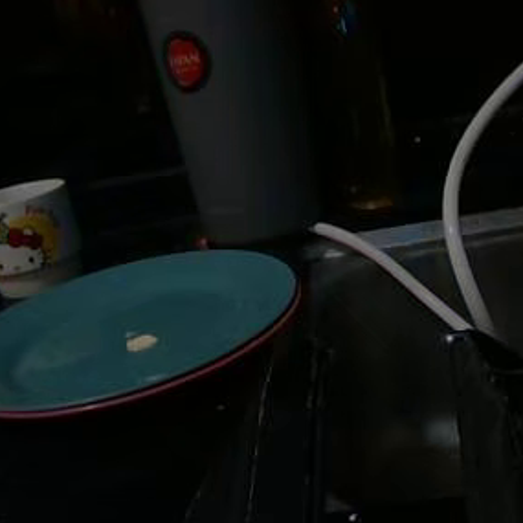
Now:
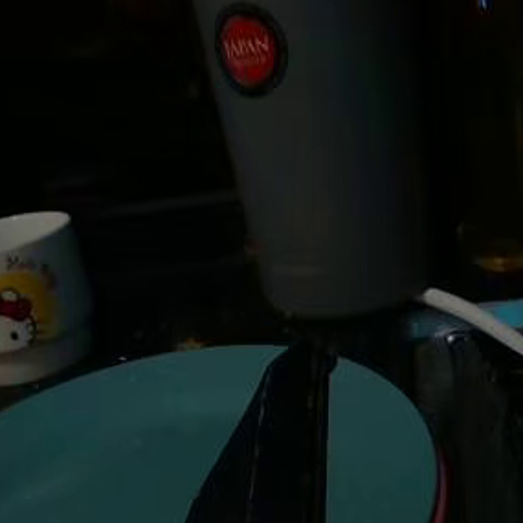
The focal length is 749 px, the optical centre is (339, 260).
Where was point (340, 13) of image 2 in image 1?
[245, 36]
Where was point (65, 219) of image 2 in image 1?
[61, 182]
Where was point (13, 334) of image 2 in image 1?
[30, 259]
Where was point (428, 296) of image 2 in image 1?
[317, 227]
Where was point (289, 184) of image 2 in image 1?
[216, 151]
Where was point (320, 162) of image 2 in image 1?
[237, 135]
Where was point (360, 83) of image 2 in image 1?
[261, 82]
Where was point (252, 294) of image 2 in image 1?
[196, 236]
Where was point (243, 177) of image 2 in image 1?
[185, 149]
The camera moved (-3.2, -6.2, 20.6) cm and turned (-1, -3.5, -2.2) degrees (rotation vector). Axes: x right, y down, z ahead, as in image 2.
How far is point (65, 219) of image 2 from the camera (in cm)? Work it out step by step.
In image 1: (61, 182)
Lens distortion: small
Corrected for the turn = (61, 182) rotated by (1, 3.5, 2.2) degrees = (115, 161)
Disparity in y = 161 − 219 = -58 px
Pixels from centre = 161 − 260 = -99 px
Depth = (focal length × move down − pixels from centre × move ahead) / disparity = (749 × (-6.2) − (-99) × 20.6) / (-58) = (-4643.8 − (-2039.4)) / (-58) = -2604.4 / (-58) = 44.9 cm
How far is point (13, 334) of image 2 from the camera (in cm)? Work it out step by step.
In image 1: (30, 259)
Lens distortion: small
Corrected for the turn = (30, 259) rotated by (1, 3.5, 2.2) degrees = (83, 235)
Disparity in y = 235 − 334 = -99 px
Pixels from centre = 235 − 260 = -25 px
Depth = (focal length × move down − pixels from centre × move ahead) / disparity = (749 × (-6.2) − (-25) × 20.6) / (-99) = (-4643.8 − (-515)) / (-99) = -4128.8 / (-99) = 41.7 cm
